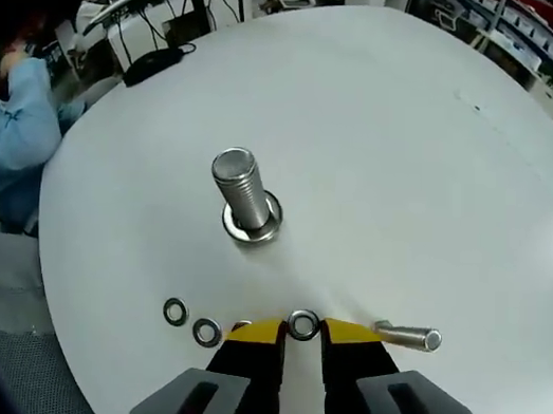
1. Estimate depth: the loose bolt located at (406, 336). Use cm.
It's about 7.0cm away.
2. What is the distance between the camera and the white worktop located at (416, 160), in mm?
Close to 163mm.
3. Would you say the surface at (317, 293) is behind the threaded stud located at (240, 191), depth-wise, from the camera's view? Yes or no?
Yes.
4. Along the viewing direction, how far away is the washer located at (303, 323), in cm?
I'd say 11.6cm.
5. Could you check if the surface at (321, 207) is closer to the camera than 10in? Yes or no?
Yes.
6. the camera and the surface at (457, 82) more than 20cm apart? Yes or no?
Yes.
